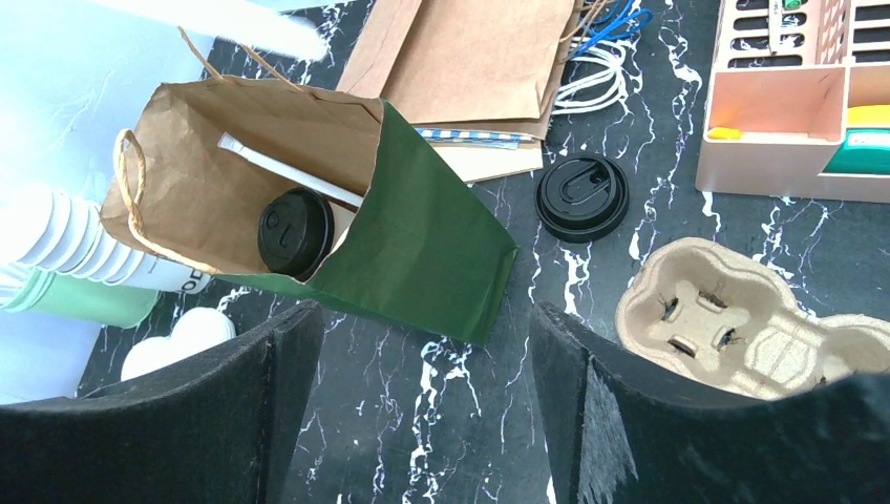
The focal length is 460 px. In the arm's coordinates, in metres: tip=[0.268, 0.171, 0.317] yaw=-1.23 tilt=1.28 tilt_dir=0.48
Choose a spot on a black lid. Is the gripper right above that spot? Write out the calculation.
Black lid: at (583, 196)
Spot straight below the gripper: (577, 388)
Gap right in the image ≈ 0.031 m
Gap up in the image ≈ 0.169 m
Image right, in the arm's axes = (cos(yaw), sin(yaw)) = (cos(-1.23), sin(-1.23)) = (0.334, -0.942)
Image up, in the arm's axes = (-sin(yaw), cos(yaw)) = (0.942, 0.334)
Move = gap right · image right + gap up · image up = 0.031 · (0.334, -0.942) + 0.169 · (0.942, 0.334) = (0.170, 0.027) m
Target = tip + move = (0.268, 0.171) + (0.170, 0.027) = (0.438, 0.198) m
Length of the move = √(0.170² + 0.027²) = 0.172 m
Lined up (within 0.02 m)? 0.172 ≥ 0.02, so no
